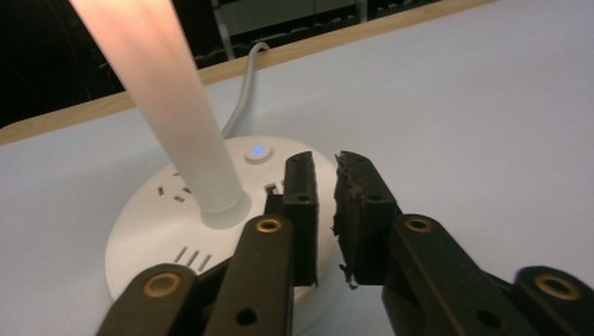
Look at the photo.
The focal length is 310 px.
Which object, the small button located at (258, 150) or point (69, 65), has more distance to the camera?
point (69, 65)
Which object lies further away from the lens, point (163, 42) or point (304, 119)?
point (304, 119)
distance camera point (28, 319)
around 15cm
Estimate depth: point (10, 149).
around 28cm
In three-dimensional space, how far apart are point (69, 65) and the small button located at (258, 150)?
around 136cm
Camera distance of point (55, 205)?
around 21cm
